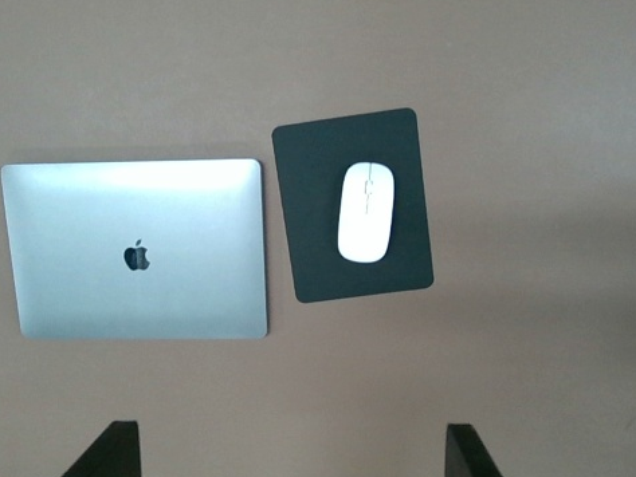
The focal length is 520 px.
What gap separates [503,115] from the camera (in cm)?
58.1

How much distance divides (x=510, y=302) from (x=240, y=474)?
0.40 m

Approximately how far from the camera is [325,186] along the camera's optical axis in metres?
0.60

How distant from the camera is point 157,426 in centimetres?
65.2

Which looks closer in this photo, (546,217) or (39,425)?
(546,217)

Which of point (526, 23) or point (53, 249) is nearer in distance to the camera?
point (526, 23)

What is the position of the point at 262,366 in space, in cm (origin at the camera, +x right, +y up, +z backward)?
(-6.8, -15.8, -63.5)

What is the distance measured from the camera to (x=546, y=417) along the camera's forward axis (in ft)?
2.07

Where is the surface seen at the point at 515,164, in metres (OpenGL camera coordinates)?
(0.224, 0.084, -0.588)

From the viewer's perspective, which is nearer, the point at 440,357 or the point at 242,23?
the point at 242,23

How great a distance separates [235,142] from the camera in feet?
1.96

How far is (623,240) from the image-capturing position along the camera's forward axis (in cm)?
59.5

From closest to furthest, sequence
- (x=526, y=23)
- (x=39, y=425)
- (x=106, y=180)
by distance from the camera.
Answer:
1. (x=526, y=23)
2. (x=106, y=180)
3. (x=39, y=425)

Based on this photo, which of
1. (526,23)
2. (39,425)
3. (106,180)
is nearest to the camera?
(526,23)

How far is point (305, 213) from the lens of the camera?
60.5 centimetres

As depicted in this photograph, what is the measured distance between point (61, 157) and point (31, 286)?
160mm

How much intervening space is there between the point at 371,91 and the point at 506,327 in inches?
12.57

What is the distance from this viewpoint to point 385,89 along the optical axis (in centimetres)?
58.2

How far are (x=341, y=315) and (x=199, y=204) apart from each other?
212mm

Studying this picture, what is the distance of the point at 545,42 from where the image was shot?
567 mm

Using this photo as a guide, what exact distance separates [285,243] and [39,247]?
11.51 inches

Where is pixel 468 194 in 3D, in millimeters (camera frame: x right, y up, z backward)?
(173, 50, -595)

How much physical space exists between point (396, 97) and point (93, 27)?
34.6 cm
